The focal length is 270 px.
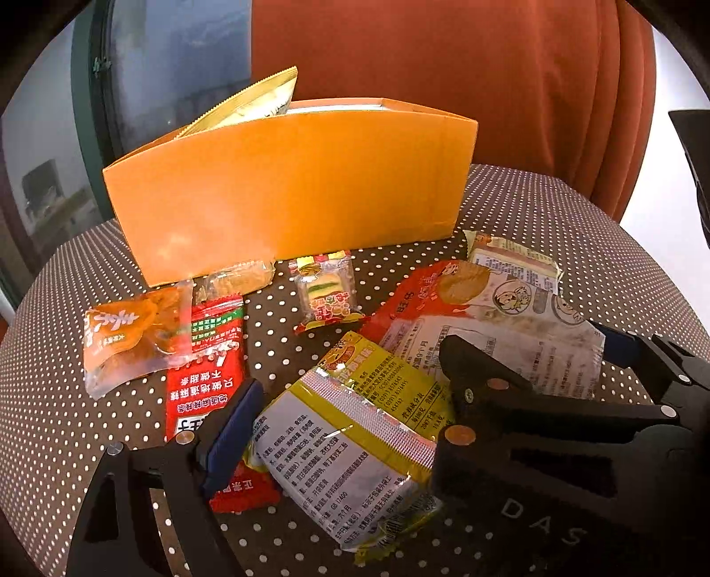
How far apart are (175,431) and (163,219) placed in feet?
0.45

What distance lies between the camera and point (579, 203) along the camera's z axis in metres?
0.37

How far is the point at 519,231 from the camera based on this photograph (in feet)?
0.83

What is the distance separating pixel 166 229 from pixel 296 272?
0.333 ft

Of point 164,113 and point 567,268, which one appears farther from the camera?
point 164,113

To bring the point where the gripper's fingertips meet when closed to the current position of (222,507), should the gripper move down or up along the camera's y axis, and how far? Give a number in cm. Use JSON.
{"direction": "down", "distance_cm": 5.0}

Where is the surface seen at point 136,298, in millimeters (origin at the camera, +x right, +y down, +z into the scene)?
(-150, -4, 140)

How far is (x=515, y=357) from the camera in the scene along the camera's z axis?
101 millimetres

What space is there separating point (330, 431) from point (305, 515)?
4.7cm

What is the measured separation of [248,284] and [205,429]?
11.3cm

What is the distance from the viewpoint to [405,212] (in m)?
0.20

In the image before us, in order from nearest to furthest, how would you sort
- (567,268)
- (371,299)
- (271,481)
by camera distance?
1. (271,481)
2. (371,299)
3. (567,268)

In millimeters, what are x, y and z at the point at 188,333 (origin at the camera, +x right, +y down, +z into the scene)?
(-88, 15, 122)

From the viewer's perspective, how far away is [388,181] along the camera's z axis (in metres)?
0.17

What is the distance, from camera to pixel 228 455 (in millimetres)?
67

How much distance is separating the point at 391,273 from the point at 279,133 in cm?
12.1

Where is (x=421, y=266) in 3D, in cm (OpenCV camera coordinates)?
(4.9, -2.8, 19.9)

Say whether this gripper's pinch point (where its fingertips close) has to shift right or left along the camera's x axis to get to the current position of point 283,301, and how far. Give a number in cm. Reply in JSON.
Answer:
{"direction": "left", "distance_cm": 4.6}

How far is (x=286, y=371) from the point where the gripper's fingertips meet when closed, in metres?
0.04

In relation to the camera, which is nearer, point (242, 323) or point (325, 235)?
point (242, 323)

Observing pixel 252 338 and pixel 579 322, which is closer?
pixel 579 322

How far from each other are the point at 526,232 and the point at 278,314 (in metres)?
0.27

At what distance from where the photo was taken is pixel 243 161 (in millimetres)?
137

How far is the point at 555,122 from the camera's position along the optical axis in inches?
14.29

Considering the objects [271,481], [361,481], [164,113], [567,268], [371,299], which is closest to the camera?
[361,481]

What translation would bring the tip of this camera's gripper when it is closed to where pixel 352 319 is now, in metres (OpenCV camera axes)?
(-0.002, -0.027, 0.014)

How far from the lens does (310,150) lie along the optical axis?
145mm
